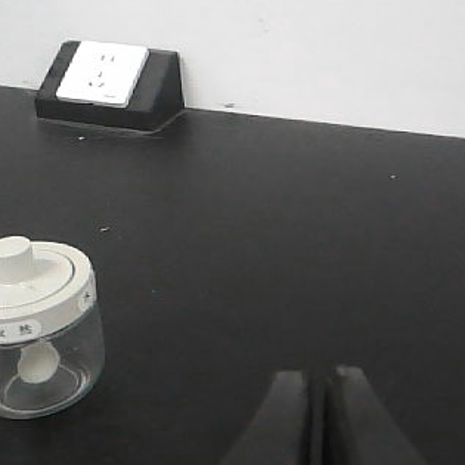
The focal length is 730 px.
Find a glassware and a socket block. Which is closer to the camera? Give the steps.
Glassware: at (19, 329), depth: about 38.3 cm
Socket block: at (108, 84), depth: about 82.7 cm
Depths: 38.3 < 82.7
Closer to the camera: glassware
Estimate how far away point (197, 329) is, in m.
0.50
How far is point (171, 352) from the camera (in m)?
0.48
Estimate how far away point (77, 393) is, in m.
0.43
